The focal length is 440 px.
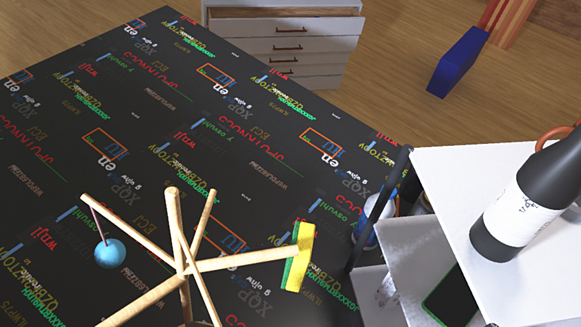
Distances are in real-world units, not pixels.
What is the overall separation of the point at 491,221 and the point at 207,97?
0.90m

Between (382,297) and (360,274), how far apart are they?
80 millimetres

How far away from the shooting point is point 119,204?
0.97m

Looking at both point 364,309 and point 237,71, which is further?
point 237,71

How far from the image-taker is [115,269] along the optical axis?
87.1cm

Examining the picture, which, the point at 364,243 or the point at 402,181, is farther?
the point at 402,181

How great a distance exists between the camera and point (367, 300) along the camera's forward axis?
89.0cm

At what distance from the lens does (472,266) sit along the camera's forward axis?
523 millimetres

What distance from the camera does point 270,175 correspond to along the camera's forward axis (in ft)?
3.53

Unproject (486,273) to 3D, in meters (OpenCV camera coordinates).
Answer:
(0.234, 0.131, 0.520)

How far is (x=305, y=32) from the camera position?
7.150 feet

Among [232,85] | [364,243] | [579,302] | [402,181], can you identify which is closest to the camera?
[579,302]

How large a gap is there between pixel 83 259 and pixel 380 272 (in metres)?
0.61

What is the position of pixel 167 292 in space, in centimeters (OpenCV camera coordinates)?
(-14.0, 14.7, 49.5)

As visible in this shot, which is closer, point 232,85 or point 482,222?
point 482,222

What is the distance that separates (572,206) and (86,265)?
0.85 meters

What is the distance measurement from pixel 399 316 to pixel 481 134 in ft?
6.51

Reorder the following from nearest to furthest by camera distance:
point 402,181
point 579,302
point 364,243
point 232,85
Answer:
point 579,302, point 364,243, point 402,181, point 232,85

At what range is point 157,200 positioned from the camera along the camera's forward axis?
0.99 metres

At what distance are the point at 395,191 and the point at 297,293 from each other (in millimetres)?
287

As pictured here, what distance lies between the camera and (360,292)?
0.90 metres

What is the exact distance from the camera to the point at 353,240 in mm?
978

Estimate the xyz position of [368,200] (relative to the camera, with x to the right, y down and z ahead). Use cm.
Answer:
(16.0, 7.5, 89.5)
